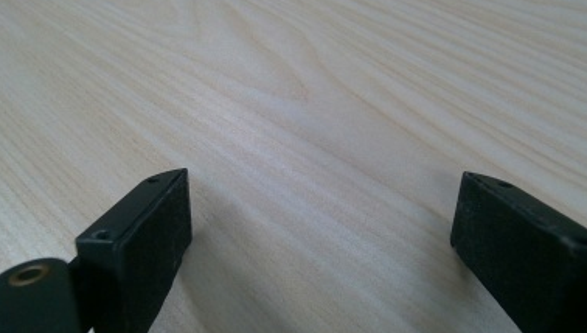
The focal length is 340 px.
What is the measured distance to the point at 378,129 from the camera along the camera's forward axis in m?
0.13

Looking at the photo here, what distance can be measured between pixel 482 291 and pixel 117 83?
15.0cm

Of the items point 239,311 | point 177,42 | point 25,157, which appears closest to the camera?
point 239,311

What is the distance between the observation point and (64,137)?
0.402 feet

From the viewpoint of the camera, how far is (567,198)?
116mm

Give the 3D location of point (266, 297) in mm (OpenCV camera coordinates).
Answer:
(-8, 39, 100)

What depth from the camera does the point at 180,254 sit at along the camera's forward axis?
0.09 meters

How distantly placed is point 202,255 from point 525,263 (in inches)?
3.30

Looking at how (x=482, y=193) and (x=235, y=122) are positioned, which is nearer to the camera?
(x=482, y=193)

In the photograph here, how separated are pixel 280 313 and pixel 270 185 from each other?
1.59 inches

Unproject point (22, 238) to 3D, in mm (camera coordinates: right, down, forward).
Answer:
(-86, 23, 105)

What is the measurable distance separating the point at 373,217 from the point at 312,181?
0.077 feet

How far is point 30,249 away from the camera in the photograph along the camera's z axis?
103mm

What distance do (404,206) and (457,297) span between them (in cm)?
3.1

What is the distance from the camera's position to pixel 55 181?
0.11 meters

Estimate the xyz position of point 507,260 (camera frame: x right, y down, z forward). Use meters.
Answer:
(0.045, 0.020, 0.072)

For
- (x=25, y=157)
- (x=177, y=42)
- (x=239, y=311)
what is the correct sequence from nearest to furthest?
1. (x=239, y=311)
2. (x=25, y=157)
3. (x=177, y=42)

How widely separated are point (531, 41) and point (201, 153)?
0.496 feet

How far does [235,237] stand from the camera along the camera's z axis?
0.11 metres

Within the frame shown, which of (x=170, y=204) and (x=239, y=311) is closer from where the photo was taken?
(x=170, y=204)

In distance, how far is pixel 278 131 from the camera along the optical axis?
4.95 inches

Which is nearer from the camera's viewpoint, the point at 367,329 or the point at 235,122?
the point at 367,329

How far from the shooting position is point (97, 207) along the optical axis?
0.11m
